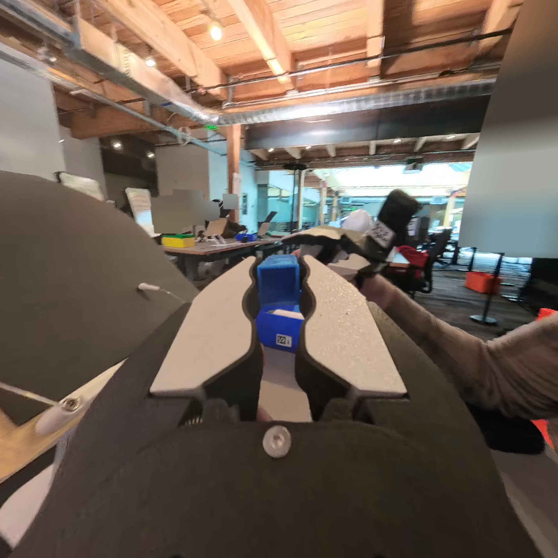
Estimate the camera's range to the spot at pixel (317, 37). Tell me briefly.
Answer:
Around 317.2 cm.
Between the spot at pixel (167, 284) and the spot at pixel (85, 75), which is nearer the lens? Tell me briefly.
Answer:
The spot at pixel (167, 284) is nearer the lens.
Farther one, the spot at pixel (468, 73) or the spot at pixel (529, 524)? Tell me briefly.
Answer:
the spot at pixel (468, 73)
